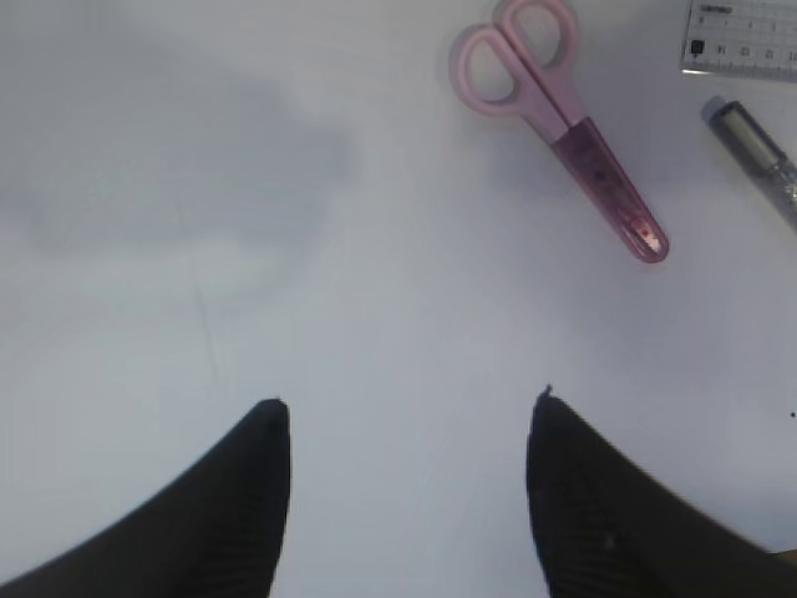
Query: lateral/vertical alignment correction for the pink scissors
(A) 62 mm left; 44 mm up
(B) 62 mm right; 44 mm down
(C) 62 mm right; 44 mm up
(D) 62 mm left; 44 mm down
Result: (C) 62 mm right; 44 mm up
Query: To line the hand up with the silver glue pen, how far left or right, and how far up or down?
(A) 141 mm right; 29 mm up
(B) 141 mm right; 29 mm down
(C) 141 mm left; 29 mm up
(D) 141 mm left; 29 mm down
Result: (A) 141 mm right; 29 mm up
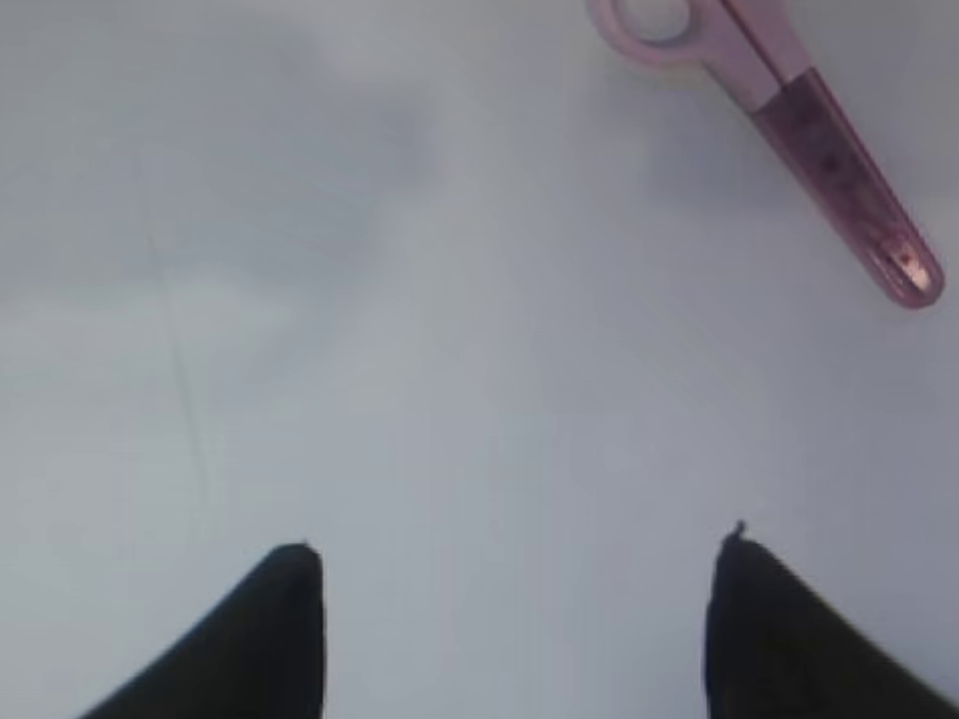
Query: lateral/vertical alignment correction for the pink scissors @ x=772, y=79
(A) 64 mm left; 47 mm up
(B) 64 mm right; 47 mm up
(C) 64 mm left; 47 mm down
(D) 64 mm right; 47 mm down
Result: (B) 64 mm right; 47 mm up
